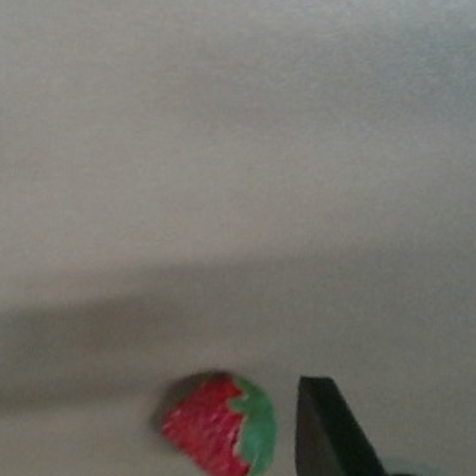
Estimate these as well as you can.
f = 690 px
Find the depth of the strawberry. I need it in centimeters. Tell me briefly.
=> It's about 21.6 centimeters away.
Planning a pinch grasp on the strawberry: how wide is it? I need it in centimeters. Tell me briefly.
=> The strawberry: about 3.2 centimeters.
